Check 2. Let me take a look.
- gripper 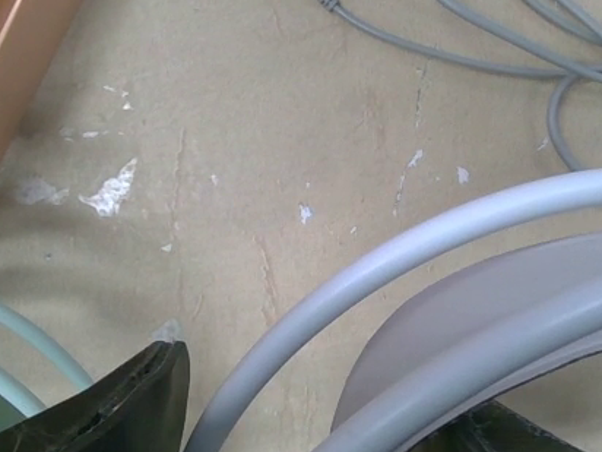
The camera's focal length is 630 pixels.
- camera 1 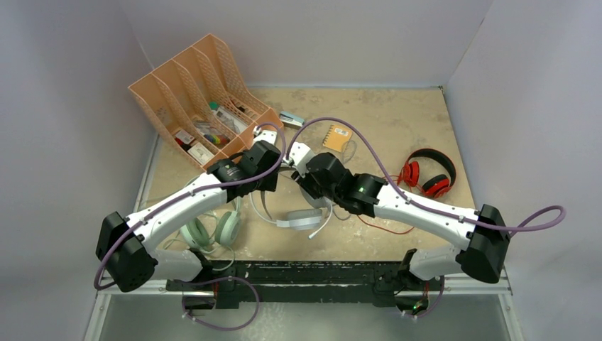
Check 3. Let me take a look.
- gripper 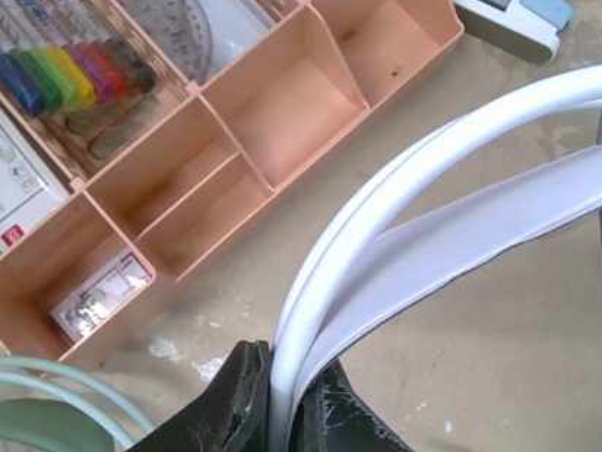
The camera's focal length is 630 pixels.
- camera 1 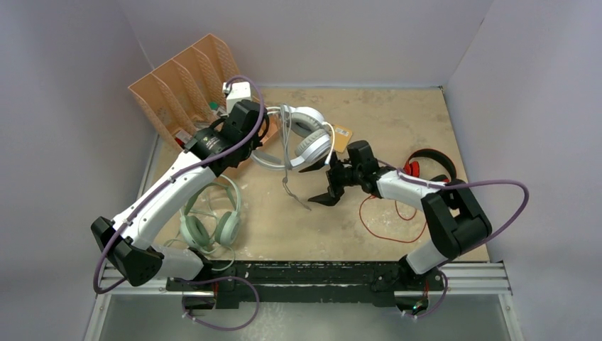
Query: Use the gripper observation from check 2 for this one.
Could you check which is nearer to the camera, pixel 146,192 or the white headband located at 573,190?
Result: the white headband located at 573,190
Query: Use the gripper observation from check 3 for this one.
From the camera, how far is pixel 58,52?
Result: around 383 millimeters
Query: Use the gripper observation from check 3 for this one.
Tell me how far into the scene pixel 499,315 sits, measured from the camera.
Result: around 412 millimeters
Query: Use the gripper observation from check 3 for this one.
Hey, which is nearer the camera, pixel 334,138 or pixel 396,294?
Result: pixel 396,294
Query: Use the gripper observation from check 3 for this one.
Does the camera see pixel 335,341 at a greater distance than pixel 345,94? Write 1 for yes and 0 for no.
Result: 0
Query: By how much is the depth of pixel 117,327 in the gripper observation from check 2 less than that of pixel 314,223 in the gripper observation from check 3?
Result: 131 millimeters
